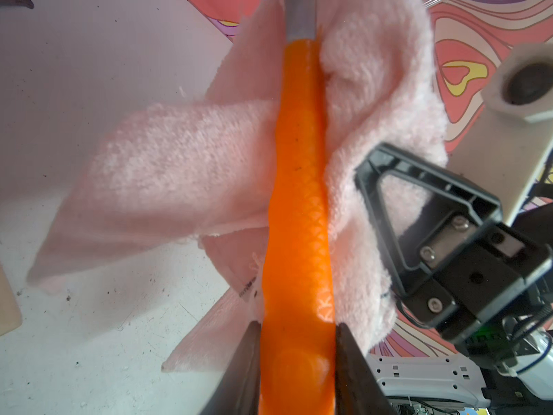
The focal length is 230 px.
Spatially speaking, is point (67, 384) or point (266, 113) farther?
point (67, 384)

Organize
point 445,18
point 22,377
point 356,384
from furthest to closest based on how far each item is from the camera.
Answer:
point 445,18, point 22,377, point 356,384

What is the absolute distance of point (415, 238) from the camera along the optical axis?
0.116 m

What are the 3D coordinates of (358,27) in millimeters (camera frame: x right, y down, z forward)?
(29, -59, 78)

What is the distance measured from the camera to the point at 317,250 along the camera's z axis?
0.281 ft

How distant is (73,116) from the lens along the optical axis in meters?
0.251

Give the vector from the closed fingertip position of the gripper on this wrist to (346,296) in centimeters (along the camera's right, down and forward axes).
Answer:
(2.2, -1.4, 0.0)

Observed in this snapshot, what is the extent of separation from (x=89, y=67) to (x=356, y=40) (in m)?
0.321

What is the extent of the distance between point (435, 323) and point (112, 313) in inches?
11.02

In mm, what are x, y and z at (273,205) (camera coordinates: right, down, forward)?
(-1, -1, 91)

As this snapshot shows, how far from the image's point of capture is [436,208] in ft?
0.367

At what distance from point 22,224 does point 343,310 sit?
25.9 cm

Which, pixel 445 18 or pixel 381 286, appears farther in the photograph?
pixel 445 18

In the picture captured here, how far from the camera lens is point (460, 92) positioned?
585 millimetres

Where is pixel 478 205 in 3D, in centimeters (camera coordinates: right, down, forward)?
(9.9, -0.1, 10.6)

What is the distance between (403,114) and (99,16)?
390mm

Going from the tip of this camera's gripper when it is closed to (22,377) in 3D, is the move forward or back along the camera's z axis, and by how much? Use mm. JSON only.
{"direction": "forward", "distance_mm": 92}

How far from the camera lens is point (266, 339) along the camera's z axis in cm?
8.3

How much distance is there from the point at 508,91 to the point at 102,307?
35.0 cm

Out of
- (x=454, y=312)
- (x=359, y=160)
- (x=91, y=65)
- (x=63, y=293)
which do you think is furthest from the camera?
(x=91, y=65)

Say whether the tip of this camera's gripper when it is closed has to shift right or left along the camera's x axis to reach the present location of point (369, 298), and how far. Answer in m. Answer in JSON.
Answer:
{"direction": "right", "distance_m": 0.033}

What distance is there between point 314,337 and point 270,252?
0.031 metres

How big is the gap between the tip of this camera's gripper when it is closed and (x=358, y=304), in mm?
30

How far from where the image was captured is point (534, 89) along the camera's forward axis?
0.106m

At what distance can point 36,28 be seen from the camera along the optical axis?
24.0cm

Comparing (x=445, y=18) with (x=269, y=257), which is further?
(x=445, y=18)

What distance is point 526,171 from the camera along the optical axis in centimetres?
11.4
